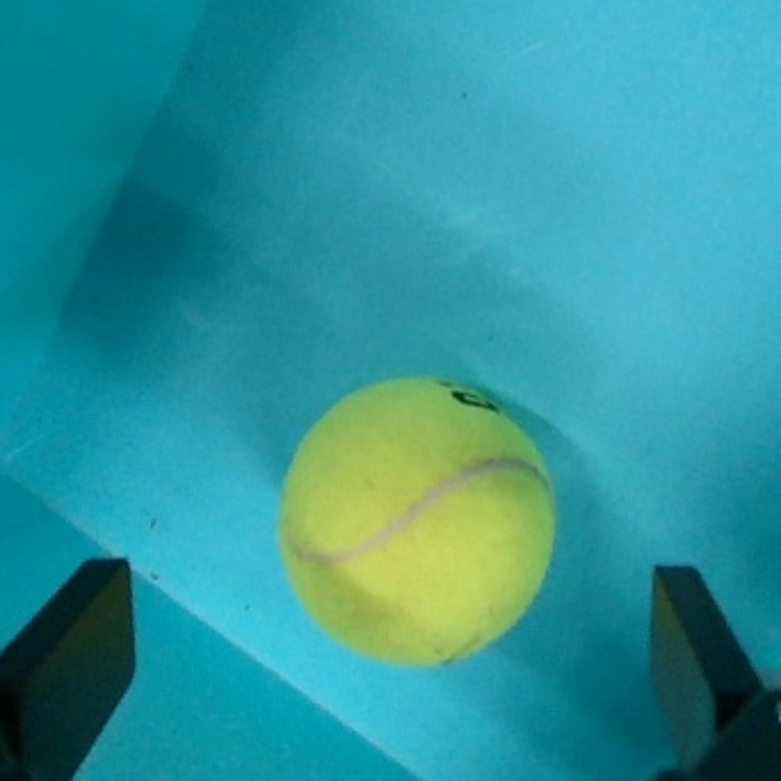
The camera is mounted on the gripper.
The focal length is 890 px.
I'm about to grab the yellow-green tennis ball near (419,494). How wide is it? -> roughly 60 millimeters
Estimate how far from the lens the yellow-green tennis ball near (419,494) is. -> roughly 183 millimeters
how far is it the yellow-green tennis ball near (419,494) to the blue bin near (709,99) -> roughly 109 millimeters
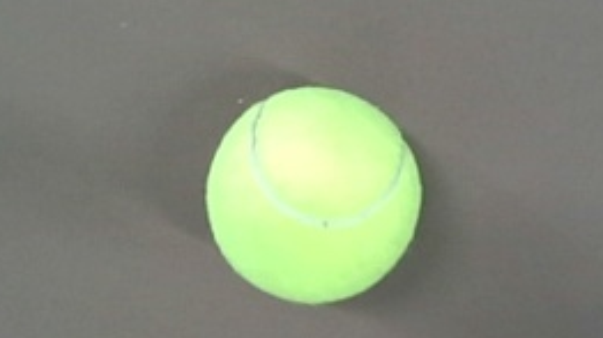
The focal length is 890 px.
Estimate how far from the lens the yellow-green tennis ball near (314,194) is. -> roughly 264 millimeters
